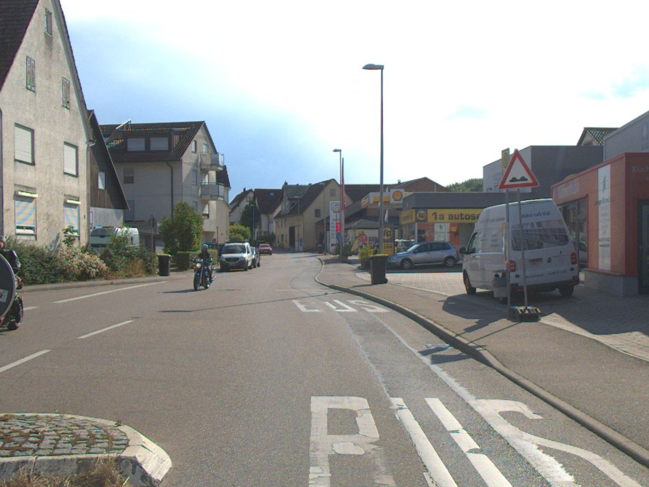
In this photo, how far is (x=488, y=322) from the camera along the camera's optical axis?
570 inches

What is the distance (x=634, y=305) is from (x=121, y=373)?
35.1ft

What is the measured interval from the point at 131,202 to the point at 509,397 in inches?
2476

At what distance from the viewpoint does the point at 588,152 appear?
46058 mm

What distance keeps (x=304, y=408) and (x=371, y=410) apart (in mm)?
645

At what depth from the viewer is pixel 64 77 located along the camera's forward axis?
35.1m

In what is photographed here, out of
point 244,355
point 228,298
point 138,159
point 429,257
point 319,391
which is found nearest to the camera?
point 319,391

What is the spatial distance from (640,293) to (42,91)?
84.9ft

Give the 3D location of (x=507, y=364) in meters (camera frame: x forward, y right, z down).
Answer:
(9.97, 2.44, 1.53)

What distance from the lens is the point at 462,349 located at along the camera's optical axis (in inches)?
457

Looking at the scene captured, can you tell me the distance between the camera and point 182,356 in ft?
35.4

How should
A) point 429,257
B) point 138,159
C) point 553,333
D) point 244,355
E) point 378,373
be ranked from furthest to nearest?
point 138,159 > point 429,257 > point 553,333 > point 244,355 > point 378,373

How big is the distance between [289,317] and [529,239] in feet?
20.5

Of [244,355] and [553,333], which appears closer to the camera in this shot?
[244,355]

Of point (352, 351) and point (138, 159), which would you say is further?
point (138, 159)

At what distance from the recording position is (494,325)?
1397 cm

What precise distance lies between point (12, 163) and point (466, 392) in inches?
1019

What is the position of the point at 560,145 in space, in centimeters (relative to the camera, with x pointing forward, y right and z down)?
(4607, 1453, -577)

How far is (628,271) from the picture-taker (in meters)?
17.3

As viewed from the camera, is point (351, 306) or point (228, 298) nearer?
point (351, 306)

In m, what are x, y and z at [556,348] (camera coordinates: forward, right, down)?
(10.88, 3.37, 1.46)

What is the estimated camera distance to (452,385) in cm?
868

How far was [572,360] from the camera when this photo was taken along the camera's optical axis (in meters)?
10.1
